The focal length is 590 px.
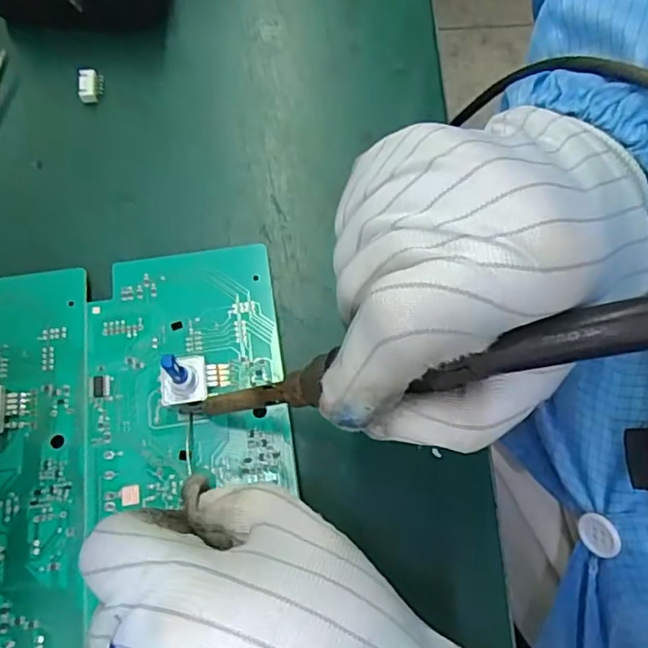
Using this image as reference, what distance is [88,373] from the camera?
0.812 feet

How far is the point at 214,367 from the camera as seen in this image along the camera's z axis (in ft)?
0.811

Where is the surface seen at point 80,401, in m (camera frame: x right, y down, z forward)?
(-0.101, 0.032, 0.243)

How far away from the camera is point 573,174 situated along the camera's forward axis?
176 mm

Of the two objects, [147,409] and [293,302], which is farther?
[293,302]

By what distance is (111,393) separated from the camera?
0.244 m

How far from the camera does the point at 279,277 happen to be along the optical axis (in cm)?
27.3

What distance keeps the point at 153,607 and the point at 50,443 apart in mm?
110

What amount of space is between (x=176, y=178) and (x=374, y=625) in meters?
0.219

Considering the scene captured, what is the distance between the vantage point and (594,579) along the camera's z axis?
0.903ft

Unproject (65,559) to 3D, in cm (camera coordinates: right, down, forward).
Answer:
(-9.7, 8.8, 22.0)

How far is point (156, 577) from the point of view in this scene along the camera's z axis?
157mm

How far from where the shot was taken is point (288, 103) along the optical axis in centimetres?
30.4

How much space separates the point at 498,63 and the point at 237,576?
130.2 cm

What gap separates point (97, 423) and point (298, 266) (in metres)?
0.110

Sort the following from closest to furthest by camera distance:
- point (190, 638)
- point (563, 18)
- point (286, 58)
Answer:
point (190, 638)
point (563, 18)
point (286, 58)

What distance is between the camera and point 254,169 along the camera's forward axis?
0.290m

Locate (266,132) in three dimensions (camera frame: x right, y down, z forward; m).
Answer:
(-0.029, -0.097, 0.297)

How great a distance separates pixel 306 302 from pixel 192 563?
0.135 m

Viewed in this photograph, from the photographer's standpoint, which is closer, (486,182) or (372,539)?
(486,182)

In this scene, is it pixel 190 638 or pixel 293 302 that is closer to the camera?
pixel 190 638

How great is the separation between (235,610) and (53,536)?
4.28 inches

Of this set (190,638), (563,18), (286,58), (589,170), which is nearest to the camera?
(190,638)
